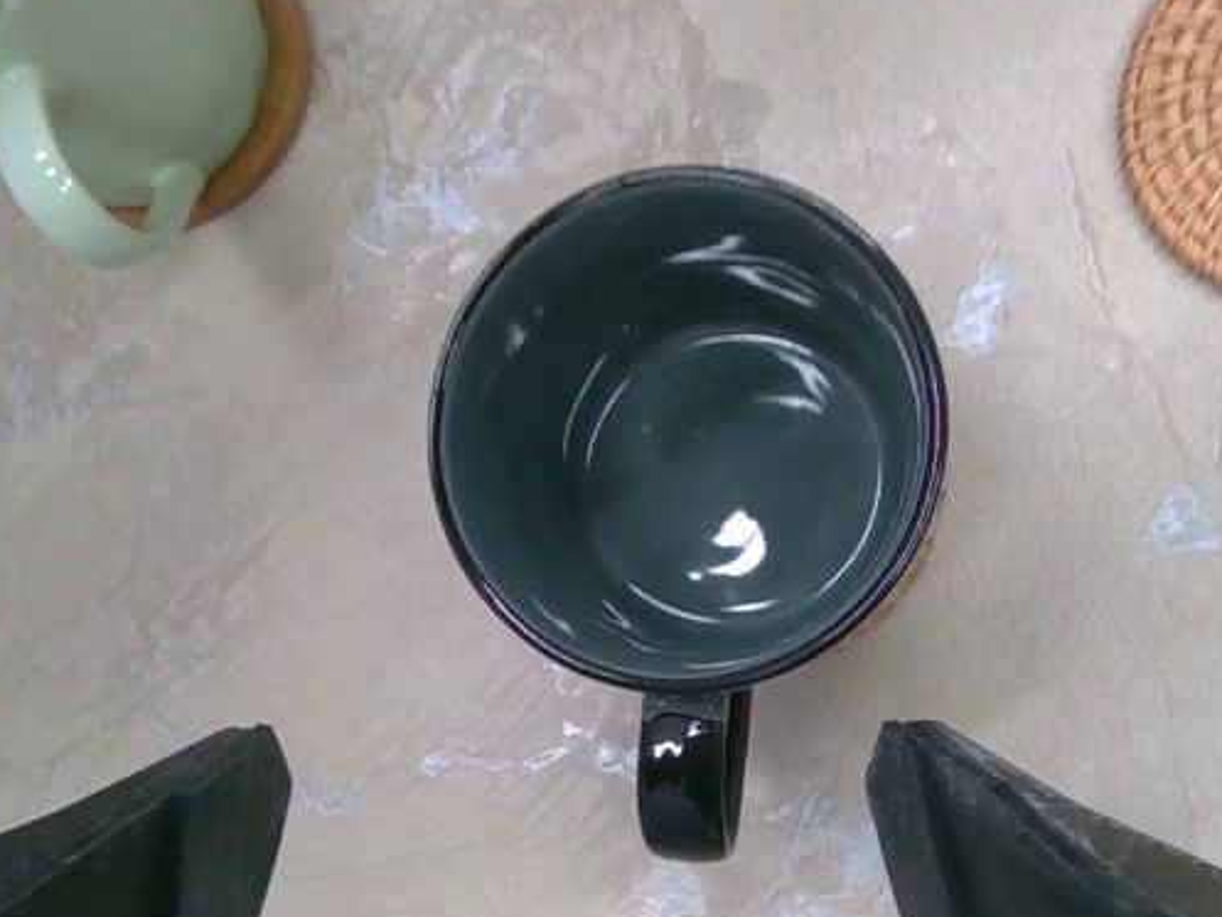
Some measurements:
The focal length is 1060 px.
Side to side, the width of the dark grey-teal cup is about 8.8cm.
